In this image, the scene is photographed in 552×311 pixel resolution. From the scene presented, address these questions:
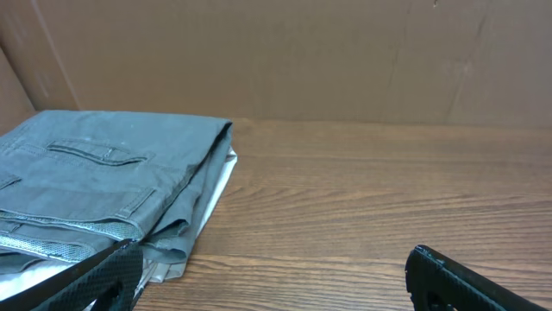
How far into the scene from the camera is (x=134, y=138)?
0.36m

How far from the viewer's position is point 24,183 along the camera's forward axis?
10.93 inches

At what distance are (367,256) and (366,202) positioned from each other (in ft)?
0.30

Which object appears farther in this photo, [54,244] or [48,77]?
[48,77]

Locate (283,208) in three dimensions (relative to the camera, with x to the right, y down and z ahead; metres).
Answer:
(0.008, 0.068, 0.365)

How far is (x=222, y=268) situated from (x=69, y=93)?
55.0cm

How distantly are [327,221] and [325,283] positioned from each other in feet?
0.29

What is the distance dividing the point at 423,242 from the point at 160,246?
28.3cm

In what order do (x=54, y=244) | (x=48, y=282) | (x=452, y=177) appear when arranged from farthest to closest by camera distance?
(x=452, y=177) > (x=54, y=244) > (x=48, y=282)

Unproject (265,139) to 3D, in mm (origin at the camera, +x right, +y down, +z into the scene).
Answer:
(-22, -32, 528)

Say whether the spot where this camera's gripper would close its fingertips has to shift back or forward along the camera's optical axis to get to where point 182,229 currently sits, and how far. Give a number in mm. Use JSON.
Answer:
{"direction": "forward", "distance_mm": 158}

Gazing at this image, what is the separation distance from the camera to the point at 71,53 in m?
0.54

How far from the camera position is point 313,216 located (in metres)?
0.35

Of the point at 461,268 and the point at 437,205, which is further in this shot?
the point at 437,205

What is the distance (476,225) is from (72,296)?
1.349 feet

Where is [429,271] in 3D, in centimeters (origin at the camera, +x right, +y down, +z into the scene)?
(4.5, 3.4, 8.2)

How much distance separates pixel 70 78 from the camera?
0.57 metres

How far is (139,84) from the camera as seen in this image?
1.889 feet

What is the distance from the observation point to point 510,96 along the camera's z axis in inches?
22.86

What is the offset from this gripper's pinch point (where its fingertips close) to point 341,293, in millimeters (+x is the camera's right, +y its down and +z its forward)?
(62, 95, 168)

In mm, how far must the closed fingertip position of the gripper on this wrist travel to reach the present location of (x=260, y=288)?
194

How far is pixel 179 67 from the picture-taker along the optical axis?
557 mm

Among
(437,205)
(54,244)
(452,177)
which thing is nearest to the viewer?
(54,244)

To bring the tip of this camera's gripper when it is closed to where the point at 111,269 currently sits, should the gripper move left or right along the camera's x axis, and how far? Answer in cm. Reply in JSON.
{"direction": "left", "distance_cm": 4.6}

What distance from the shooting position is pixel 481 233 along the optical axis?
33.5cm

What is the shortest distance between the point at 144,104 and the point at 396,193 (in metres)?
0.52

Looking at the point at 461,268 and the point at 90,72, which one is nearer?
the point at 461,268
